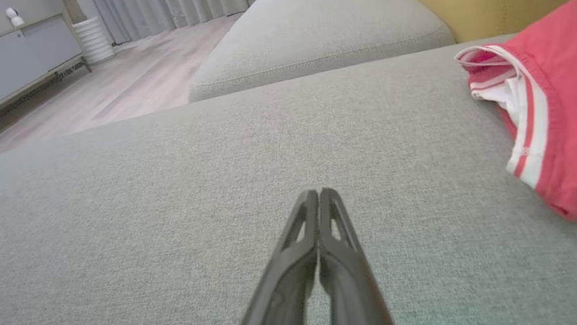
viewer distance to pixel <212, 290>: 18.9 centimeters
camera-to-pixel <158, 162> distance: 31.9 centimeters
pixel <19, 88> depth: 233.9 centimeters
